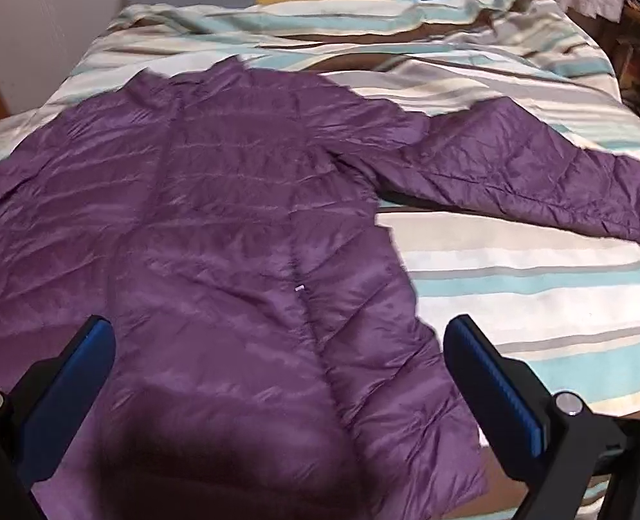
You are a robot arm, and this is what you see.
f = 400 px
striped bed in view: Yes
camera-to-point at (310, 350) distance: 26.7 cm
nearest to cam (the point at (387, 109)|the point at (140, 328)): The point at (140, 328)
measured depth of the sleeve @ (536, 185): 37.5 cm
